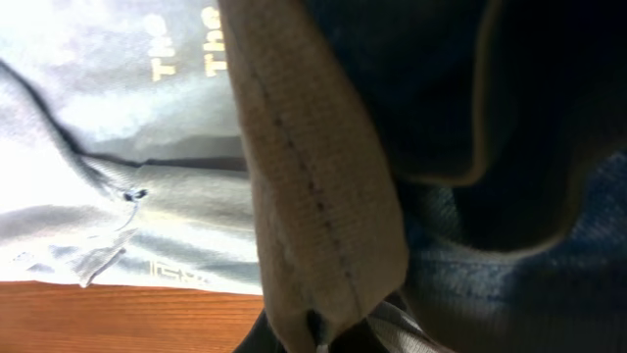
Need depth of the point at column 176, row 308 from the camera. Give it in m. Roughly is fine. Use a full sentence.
From where the picture was taken, the point at column 176, row 308 is about 0.23m away.
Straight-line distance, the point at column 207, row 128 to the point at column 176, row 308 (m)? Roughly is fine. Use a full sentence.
Measured in 3D, the distance from the point at column 207, row 128 to the point at column 176, row 308 is 0.17m.
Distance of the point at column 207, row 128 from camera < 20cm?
Yes.
